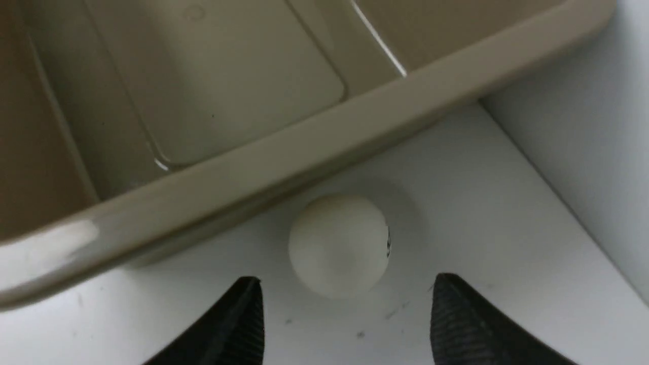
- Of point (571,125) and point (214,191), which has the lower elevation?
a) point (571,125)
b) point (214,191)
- a
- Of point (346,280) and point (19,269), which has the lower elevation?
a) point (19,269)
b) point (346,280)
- b
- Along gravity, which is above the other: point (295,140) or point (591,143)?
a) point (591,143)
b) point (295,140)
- b
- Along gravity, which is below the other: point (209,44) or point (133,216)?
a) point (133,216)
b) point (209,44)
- b
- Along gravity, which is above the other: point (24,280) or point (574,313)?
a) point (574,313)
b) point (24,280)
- b
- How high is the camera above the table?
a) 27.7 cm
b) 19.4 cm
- b
